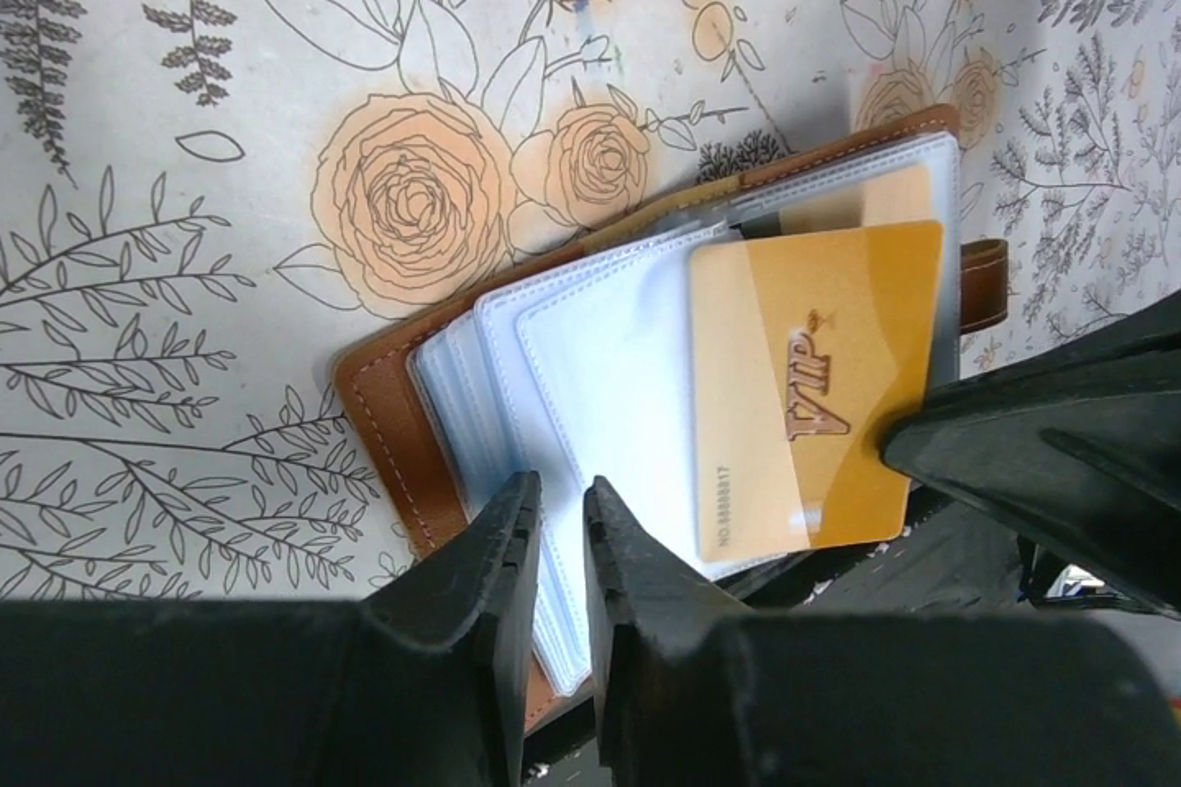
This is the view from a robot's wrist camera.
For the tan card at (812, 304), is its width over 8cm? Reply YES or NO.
NO
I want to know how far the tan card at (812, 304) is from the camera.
0.154m
